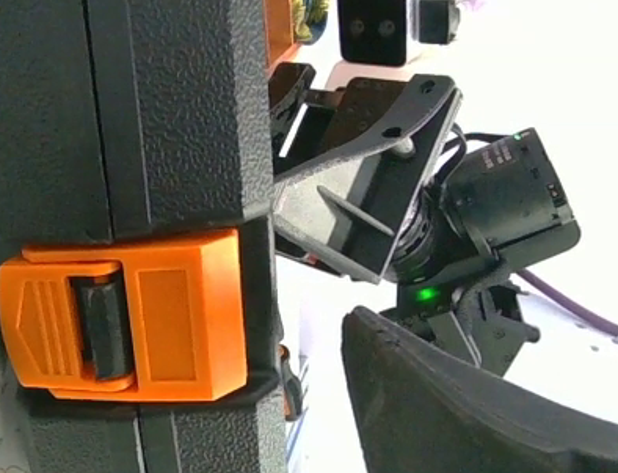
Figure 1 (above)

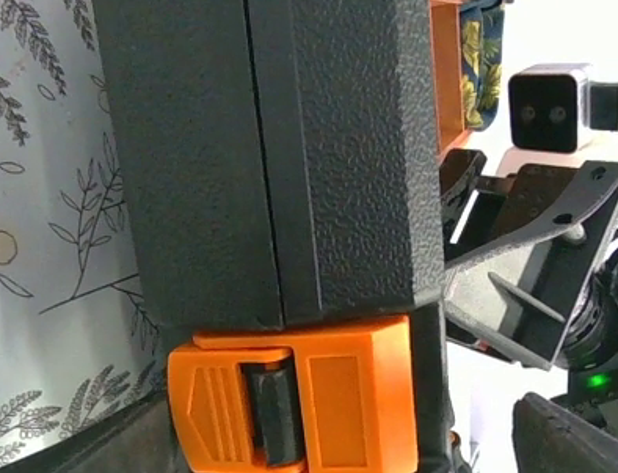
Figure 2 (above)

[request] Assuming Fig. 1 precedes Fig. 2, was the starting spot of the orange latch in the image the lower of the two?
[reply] No
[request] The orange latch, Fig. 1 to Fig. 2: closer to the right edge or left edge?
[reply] Right edge
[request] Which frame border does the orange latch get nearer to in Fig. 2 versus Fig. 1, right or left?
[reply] Right
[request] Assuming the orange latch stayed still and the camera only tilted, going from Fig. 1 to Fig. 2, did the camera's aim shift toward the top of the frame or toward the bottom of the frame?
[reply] Toward the top of the frame
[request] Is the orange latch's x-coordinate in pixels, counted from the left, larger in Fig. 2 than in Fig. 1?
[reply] Yes
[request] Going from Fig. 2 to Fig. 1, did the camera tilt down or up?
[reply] Down
